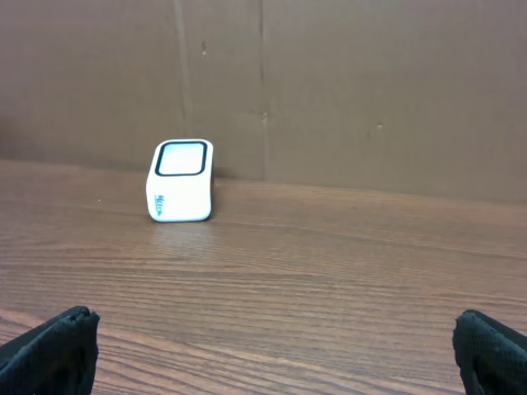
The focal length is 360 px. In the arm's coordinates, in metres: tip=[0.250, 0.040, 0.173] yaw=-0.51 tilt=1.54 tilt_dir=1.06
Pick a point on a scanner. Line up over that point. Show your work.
Scanner: pixel (182, 180)
Going straight down, the gripper lands: below the picture
Error right in the picture ≈ -0.143 m
Error up in the picture ≈ 0.390 m
Picture right, in the arm's axes = (cos(yaw), sin(yaw)) = (cos(-0.51), sin(-0.51)) = (0.873, -0.488)
Picture up, in the arm's axes = (-sin(yaw), cos(yaw)) = (0.488, 0.873)
Move = error right × picture right + error up × picture up = -0.143 × (0.873, -0.488) + 0.390 × (0.488, 0.873) = (0.065, 0.410) m
New position = tip + move = (0.250, 0.040) + (0.065, 0.410) = (0.315, 0.450) m
Distance to move = √(0.065² + 0.410²) = 0.415 m
Lined up to begin with (within 0.02 m)? 0.415 ≥ 0.02, so no
